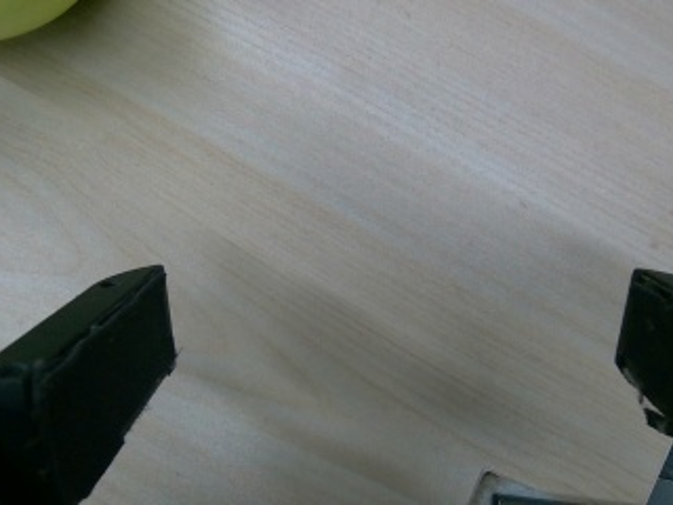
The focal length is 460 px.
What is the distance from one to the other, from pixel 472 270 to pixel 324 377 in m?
0.050

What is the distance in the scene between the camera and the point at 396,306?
4.95 inches

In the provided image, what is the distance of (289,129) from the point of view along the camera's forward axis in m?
0.131

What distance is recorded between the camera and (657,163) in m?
0.129

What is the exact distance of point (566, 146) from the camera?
5.11 inches

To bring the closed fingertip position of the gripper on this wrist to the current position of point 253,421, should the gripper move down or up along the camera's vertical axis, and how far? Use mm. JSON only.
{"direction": "down", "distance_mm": 37}

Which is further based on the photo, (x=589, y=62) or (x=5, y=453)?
(x=589, y=62)

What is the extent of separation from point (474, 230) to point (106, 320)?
0.095 meters

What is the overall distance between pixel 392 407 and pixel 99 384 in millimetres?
78

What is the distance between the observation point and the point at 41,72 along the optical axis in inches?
5.29

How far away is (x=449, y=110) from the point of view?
131mm

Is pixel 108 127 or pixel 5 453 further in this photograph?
pixel 108 127

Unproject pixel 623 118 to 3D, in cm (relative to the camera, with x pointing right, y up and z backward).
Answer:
(8.4, 3.9, -13.1)

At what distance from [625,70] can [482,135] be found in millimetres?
48

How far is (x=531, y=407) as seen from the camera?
123 millimetres

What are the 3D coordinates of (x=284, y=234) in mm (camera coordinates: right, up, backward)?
(-14, 5, -128)

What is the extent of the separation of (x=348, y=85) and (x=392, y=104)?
0.014 metres

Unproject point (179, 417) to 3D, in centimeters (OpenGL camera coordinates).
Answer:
(-4.2, -4.4, -12.3)

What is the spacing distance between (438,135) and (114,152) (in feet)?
0.304

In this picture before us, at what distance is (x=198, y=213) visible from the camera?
129 mm

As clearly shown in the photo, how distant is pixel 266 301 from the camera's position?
0.415 feet

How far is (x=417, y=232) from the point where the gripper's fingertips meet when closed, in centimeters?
2.4

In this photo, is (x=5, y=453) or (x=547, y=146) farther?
(x=547, y=146)

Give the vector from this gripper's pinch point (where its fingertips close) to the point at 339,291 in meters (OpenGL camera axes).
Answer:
(-0.012, -0.002, -0.014)

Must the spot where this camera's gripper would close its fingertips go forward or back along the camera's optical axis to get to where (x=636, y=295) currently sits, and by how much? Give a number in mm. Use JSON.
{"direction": "back", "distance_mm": 29}
